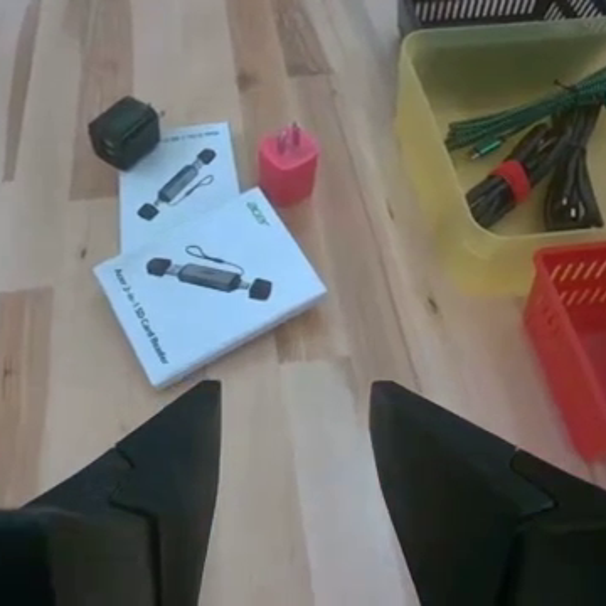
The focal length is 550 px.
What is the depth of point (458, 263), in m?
0.334
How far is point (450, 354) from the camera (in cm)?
32.8
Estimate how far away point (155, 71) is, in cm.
47.3
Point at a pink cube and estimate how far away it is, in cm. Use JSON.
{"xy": [288, 165], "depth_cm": 35.9}
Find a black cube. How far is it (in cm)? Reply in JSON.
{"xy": [122, 128], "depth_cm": 36.6}
